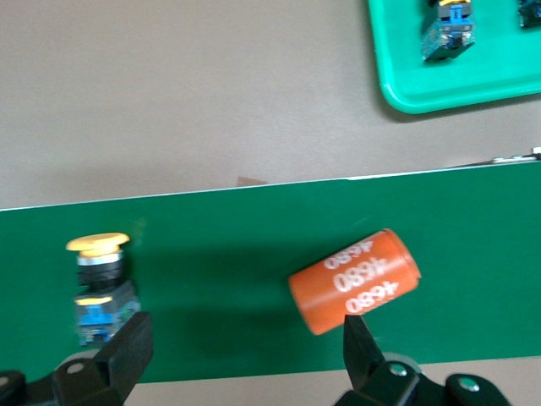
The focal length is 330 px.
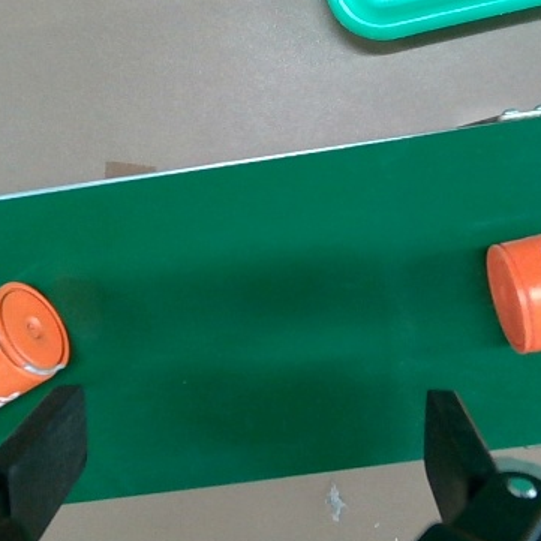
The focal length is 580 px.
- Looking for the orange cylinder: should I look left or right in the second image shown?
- Left
